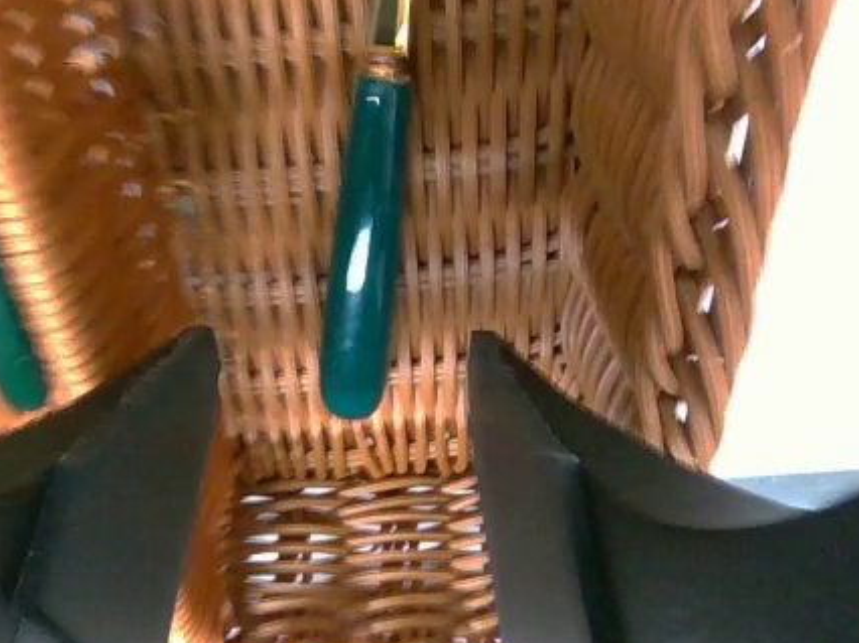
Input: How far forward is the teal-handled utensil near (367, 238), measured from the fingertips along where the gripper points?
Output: About 2.2 cm
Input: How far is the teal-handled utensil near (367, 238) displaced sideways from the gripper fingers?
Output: 0.5 cm to the right
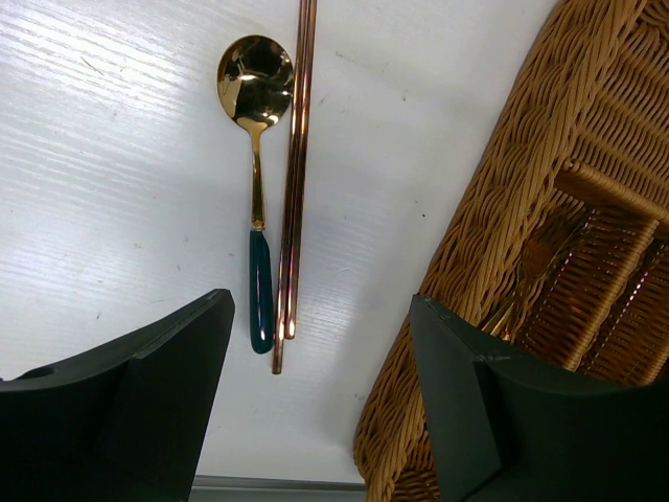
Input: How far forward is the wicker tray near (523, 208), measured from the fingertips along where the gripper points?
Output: About 7.6 cm
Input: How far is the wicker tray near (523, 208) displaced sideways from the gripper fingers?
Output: 10.6 cm to the right
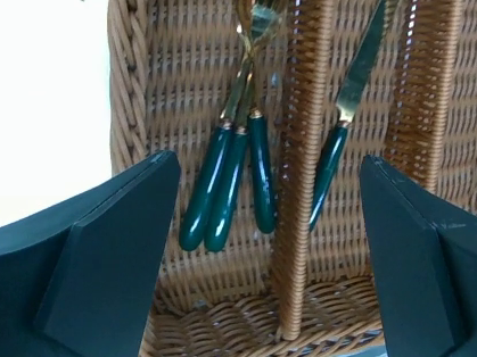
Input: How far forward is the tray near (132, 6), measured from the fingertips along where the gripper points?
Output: About 7.8 cm
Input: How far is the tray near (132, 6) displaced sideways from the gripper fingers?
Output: 6.1 cm to the left
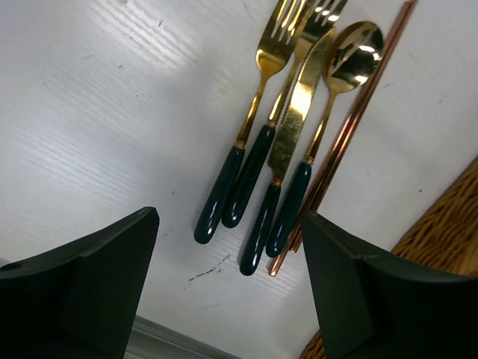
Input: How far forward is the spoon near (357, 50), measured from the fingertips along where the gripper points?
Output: About 10.1 cm
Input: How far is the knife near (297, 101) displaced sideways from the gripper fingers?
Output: 4.7 cm to the right
